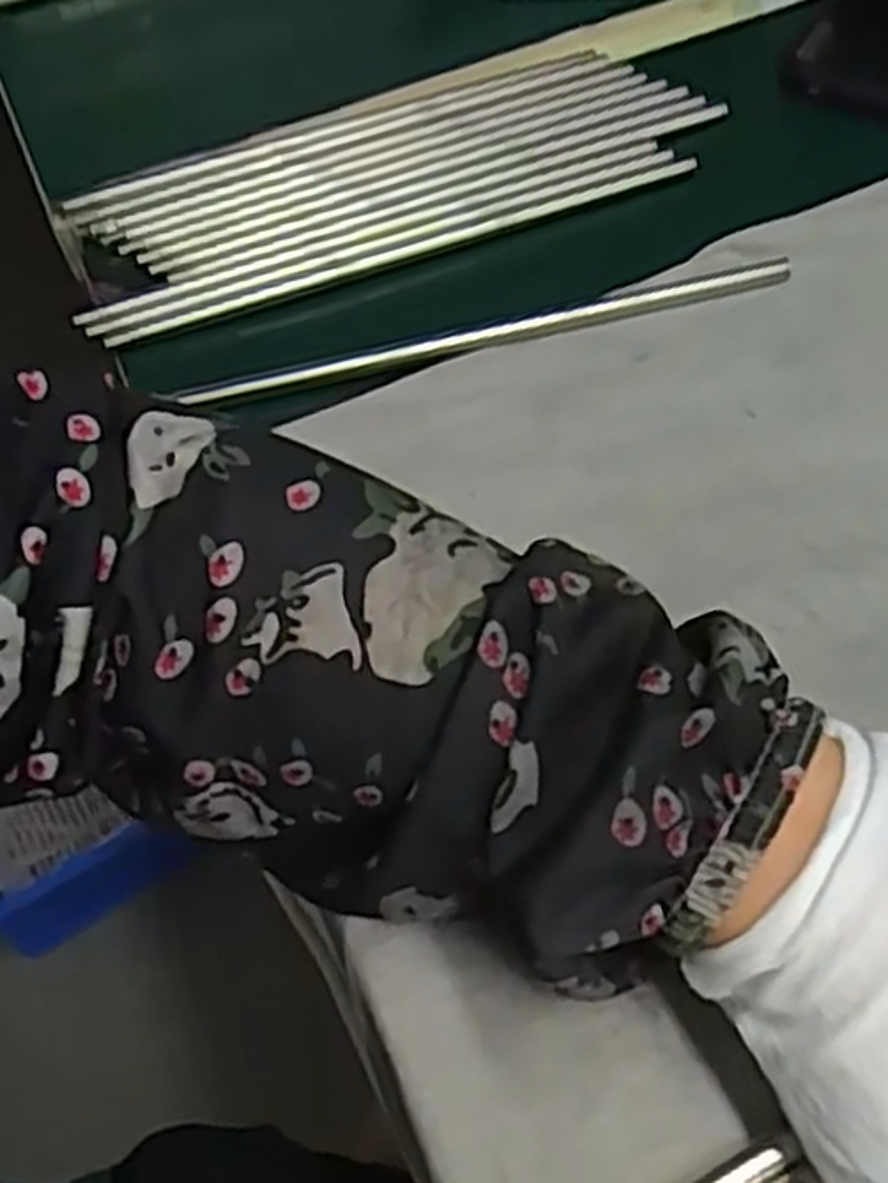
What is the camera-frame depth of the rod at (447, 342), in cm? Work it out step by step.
Edge pixels: (189, 403), (792, 269)
Physical span across the view: about 21.1 cm
Span in pixels = sqrt((792 - 189)^2 + (403 - 269)^2) = 618 px
Focal length: about 1150 px
Depth = focal length * physical span / span in pixels = 1150 * 21.1 / 618 = 39.3 cm
